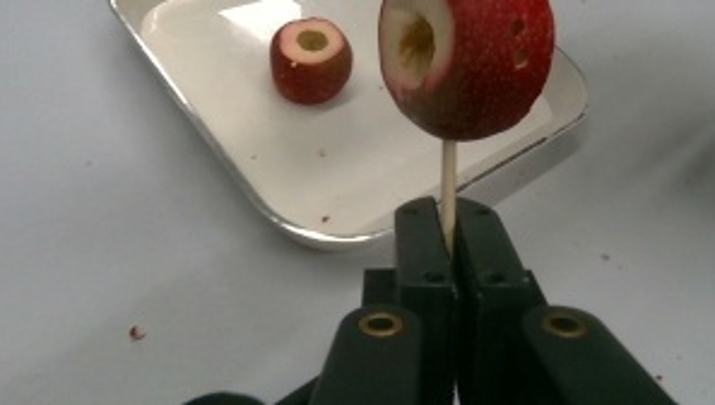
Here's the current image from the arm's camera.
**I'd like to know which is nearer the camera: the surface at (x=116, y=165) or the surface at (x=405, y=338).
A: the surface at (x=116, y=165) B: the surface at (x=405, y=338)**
B

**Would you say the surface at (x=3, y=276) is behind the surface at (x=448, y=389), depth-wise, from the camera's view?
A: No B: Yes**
B

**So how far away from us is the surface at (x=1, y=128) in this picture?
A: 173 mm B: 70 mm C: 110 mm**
A

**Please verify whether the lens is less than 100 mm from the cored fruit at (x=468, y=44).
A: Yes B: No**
A

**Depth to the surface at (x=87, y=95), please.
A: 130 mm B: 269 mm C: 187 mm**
C

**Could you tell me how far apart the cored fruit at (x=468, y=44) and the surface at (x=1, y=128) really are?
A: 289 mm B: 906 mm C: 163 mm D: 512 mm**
C

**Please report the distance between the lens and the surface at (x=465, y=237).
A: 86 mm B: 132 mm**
A

